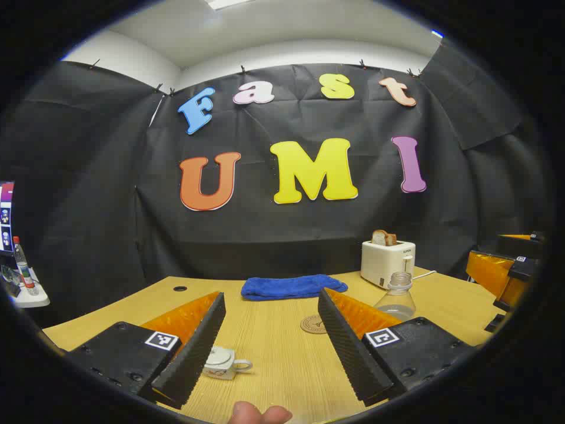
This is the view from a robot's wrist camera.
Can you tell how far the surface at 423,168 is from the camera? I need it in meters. 0.652
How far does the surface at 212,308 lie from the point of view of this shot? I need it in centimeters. 10.8
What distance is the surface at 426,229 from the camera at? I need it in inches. 24.3
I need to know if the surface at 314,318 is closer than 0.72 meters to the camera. Yep
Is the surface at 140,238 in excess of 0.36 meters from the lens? Yep
